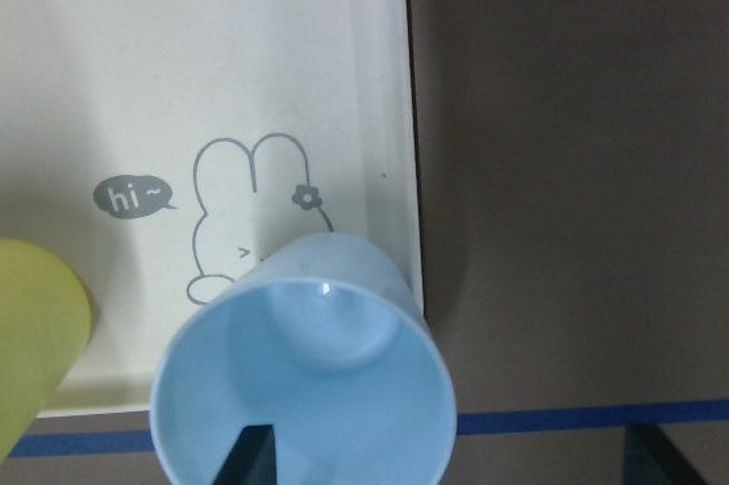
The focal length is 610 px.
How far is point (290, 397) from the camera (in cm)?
21.4
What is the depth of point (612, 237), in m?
0.23
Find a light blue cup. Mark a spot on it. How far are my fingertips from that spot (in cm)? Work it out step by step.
Where the fingertips would meet: pixel (455, 440), depth ≈ 16.0 cm
Light blue cup: pixel (305, 391), depth ≈ 22.0 cm
Forward = object depth - fingertip depth = 22.0 - 16.0 = 6.0 cm
Right of the fingertips ≈ -4.9 cm
Down from the fingertips ≈ 0.3 cm
Distance = sqrt(forward^2 + right^2 + down^2) = sqrt(6.0^2 + (-4.9)^2 + 0.3^2) = 7.8 cm
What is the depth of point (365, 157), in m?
0.22
